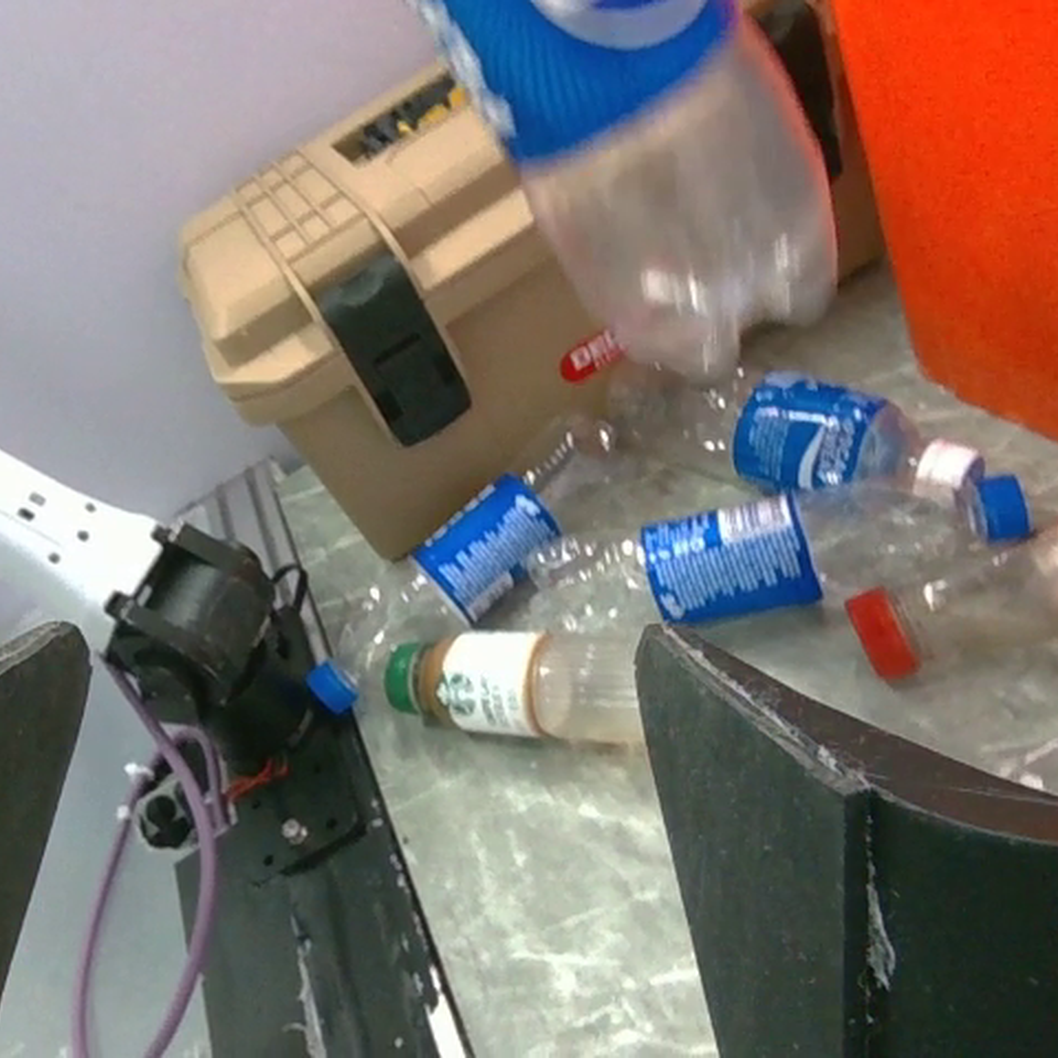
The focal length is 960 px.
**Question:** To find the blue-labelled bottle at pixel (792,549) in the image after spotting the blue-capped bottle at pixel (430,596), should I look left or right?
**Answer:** right

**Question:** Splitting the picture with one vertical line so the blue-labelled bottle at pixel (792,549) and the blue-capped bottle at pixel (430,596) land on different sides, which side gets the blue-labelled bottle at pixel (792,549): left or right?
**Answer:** right

